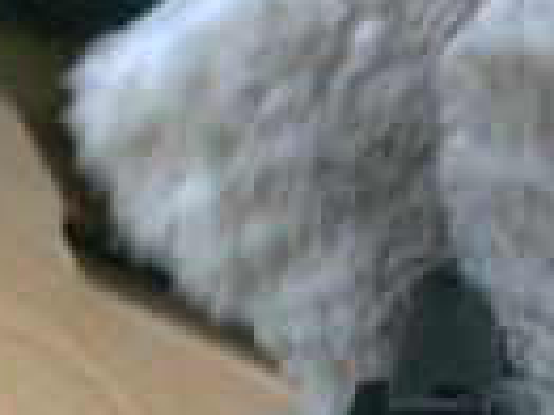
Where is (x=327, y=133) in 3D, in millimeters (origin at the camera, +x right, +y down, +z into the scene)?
(5, -8, 97)

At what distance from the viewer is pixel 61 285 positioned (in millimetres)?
230

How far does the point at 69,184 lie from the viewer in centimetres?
21.1

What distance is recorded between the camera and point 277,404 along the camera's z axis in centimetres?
19.9

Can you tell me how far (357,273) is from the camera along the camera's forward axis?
0.104m

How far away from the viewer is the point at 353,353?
0.350ft

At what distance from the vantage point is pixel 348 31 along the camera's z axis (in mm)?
94

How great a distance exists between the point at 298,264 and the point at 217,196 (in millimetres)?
11

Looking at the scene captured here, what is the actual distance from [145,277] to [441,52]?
0.446 ft

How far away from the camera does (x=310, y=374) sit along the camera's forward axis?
108 mm

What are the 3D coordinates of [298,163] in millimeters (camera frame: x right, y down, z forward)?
(3, -5, 98)

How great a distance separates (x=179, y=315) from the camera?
0.706 feet

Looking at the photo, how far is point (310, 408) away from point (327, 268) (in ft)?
0.060

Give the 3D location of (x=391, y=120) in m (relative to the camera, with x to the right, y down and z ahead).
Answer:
(0.012, -0.009, 0.096)

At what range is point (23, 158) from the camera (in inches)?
10.13
